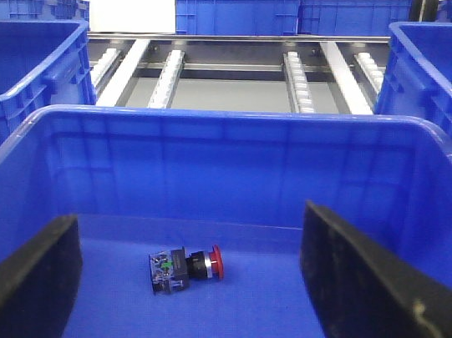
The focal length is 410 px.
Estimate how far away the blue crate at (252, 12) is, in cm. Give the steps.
Real span ≈ 39.1 cm
Edge pixels: (176, 13), (297, 12)
Span in pixels = √((297 - 176)² + (13 - 12)²) = 121 px
Depth = focal length × real span / span in pixels = 410 × 39.1 / 121 = 132.5 cm
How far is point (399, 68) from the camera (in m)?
0.600
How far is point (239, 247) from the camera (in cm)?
48.3
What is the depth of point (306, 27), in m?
1.577
